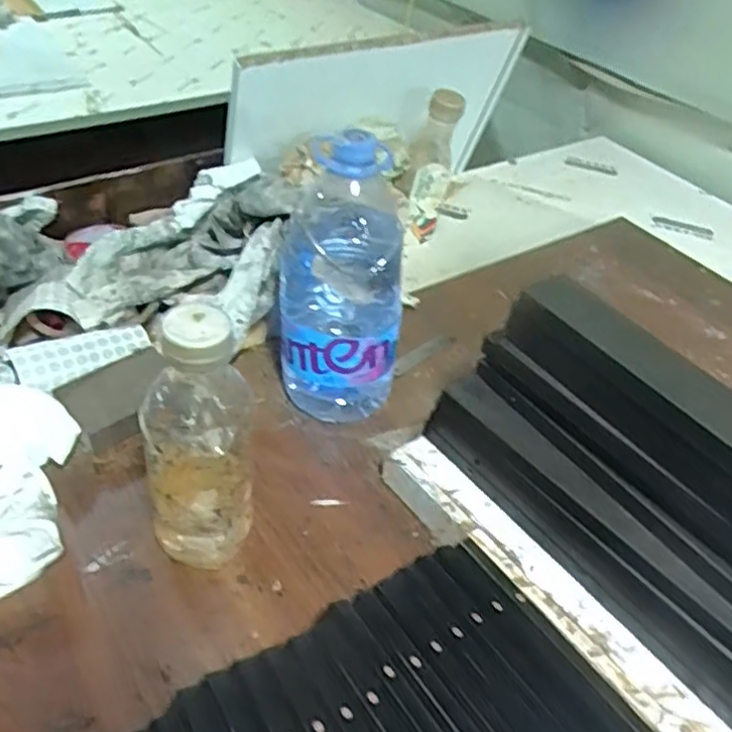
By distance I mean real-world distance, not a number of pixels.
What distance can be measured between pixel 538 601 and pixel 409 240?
1.650 ft

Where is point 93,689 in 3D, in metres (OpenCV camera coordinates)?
(-0.173, 0.205, 0.436)

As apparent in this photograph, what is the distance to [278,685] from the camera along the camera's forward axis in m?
0.41

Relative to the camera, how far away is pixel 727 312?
78.8cm

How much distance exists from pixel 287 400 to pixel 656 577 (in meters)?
0.34

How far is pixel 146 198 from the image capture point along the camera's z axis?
77.5cm

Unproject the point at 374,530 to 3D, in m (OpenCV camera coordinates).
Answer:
(0.007, 0.131, 0.549)

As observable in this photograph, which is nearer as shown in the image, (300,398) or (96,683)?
(96,683)

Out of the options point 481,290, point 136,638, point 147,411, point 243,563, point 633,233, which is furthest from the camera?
point 633,233

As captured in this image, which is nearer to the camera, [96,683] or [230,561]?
[96,683]

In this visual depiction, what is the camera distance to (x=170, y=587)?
494 mm

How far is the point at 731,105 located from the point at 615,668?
872mm

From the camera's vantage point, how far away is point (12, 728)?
1.367 ft

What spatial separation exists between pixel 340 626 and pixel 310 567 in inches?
3.21

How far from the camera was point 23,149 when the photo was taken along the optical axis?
3.170 ft

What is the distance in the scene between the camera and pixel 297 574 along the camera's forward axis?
0.51 meters

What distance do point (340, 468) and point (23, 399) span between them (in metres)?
0.26

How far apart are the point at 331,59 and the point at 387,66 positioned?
0.09 m

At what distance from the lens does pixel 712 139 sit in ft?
3.29

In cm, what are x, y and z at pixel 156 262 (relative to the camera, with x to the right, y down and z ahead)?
(-21.4, -10.6, 70.4)

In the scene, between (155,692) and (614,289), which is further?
(614,289)

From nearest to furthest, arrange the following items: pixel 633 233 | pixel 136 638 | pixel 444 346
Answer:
pixel 136 638, pixel 444 346, pixel 633 233

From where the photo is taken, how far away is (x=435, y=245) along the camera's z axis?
87.5 cm
